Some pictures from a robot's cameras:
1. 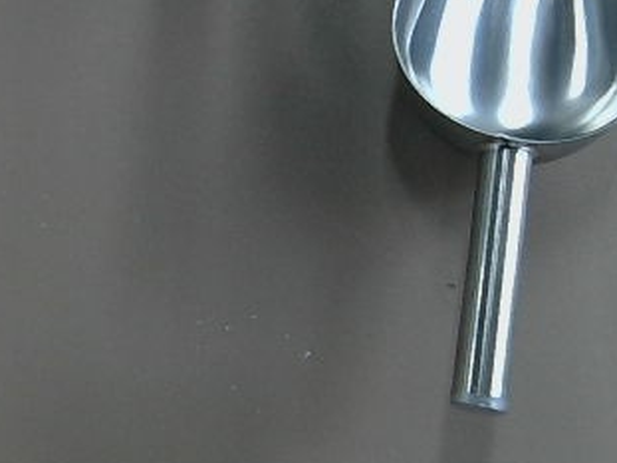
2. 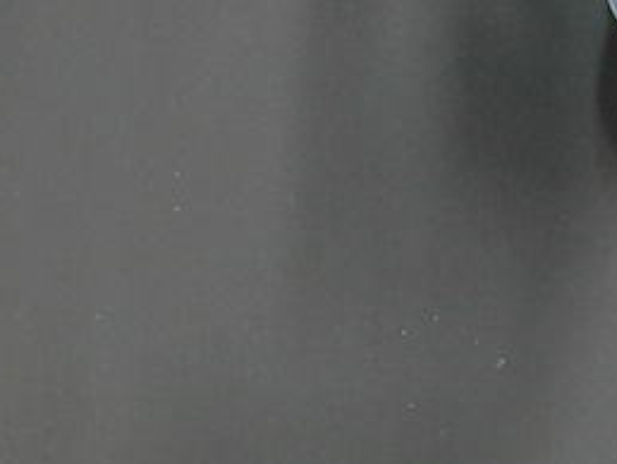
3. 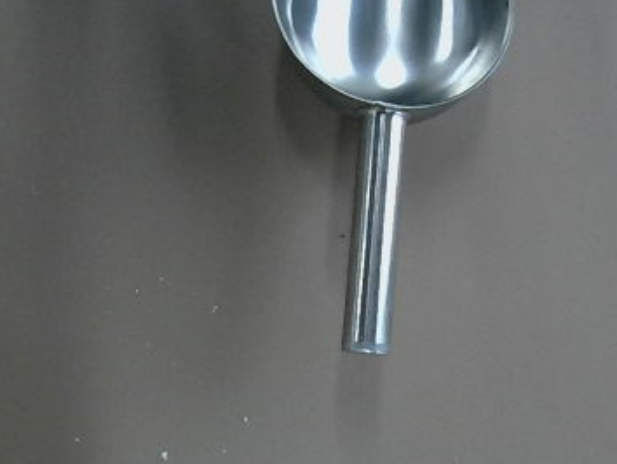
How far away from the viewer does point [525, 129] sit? 36.7 centimetres
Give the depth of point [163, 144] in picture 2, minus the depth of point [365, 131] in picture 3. 7.3 centimetres
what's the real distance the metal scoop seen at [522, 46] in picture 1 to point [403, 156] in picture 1 6.3 centimetres
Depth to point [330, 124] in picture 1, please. 38.4 centimetres
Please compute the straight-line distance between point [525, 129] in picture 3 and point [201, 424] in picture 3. 19.6 centimetres
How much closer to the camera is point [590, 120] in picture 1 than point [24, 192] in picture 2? 5.2 centimetres
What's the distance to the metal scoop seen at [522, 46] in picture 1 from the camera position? 36.7 centimetres
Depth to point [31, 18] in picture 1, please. 39.2 centimetres
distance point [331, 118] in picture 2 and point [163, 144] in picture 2 5.8 centimetres
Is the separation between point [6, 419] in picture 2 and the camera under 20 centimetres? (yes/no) no
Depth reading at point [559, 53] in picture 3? 37.0 centimetres
